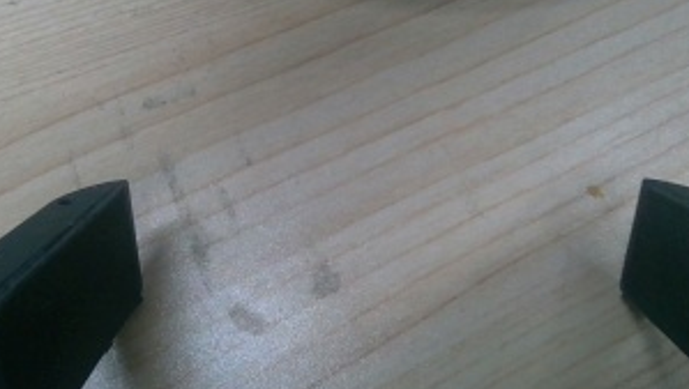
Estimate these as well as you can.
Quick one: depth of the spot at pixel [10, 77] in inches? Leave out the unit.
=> 4.6
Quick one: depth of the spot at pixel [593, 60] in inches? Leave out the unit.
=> 4.9
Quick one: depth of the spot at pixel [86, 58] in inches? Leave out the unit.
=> 4.7
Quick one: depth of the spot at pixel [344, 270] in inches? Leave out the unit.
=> 4.2
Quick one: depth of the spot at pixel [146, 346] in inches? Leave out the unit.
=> 3.9
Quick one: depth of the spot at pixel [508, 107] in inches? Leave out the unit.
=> 4.7
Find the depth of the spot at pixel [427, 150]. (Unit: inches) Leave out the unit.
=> 4.5
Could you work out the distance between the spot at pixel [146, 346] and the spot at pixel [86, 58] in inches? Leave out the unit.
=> 2.8
